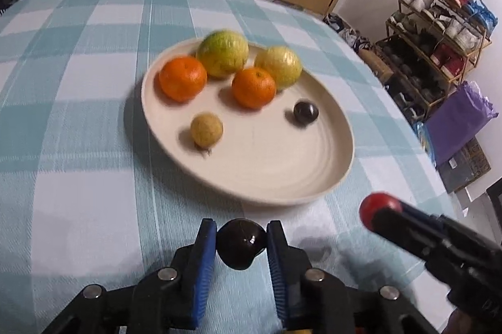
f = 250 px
For a person facing the camera, which one is on their right, the small tan fruit at column 207, row 129 or the small dark fruit at column 306, row 112?
the small tan fruit
Would the dark round fruit at column 241, row 243 need a longer hook than the small dark fruit at column 306, row 112 to pull it in to the camera?
no
In a depth visualization where nearer surfaces are drawn brighter, which would appear brighter, the dark round fruit at column 241, row 243 or the small dark fruit at column 306, row 112?
the dark round fruit
If this photo were rotated 90 degrees clockwise, would the small tan fruit at column 207, row 129 be above or below the small dark fruit at column 306, row 112?
above
